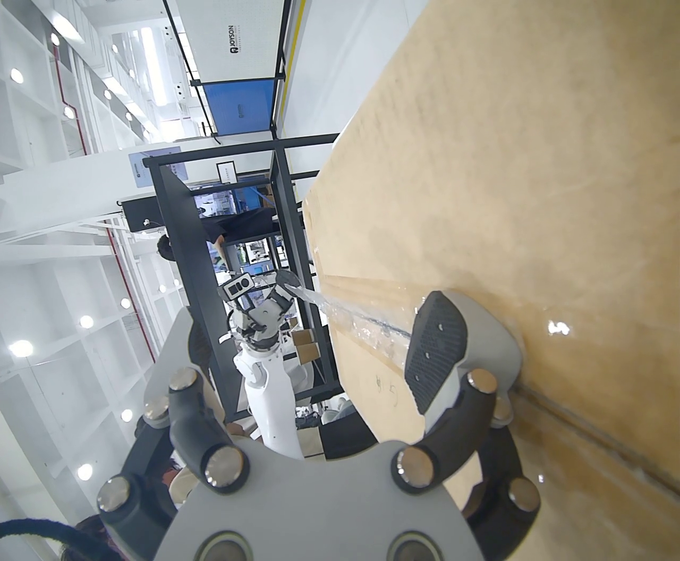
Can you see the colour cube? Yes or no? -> no
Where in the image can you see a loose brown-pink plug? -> There isn't a loose brown-pink plug in this view.
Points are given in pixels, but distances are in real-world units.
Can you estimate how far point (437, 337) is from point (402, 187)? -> 2.9 inches
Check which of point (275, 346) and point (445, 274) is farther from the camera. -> point (275, 346)
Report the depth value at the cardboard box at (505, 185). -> 3.0 inches
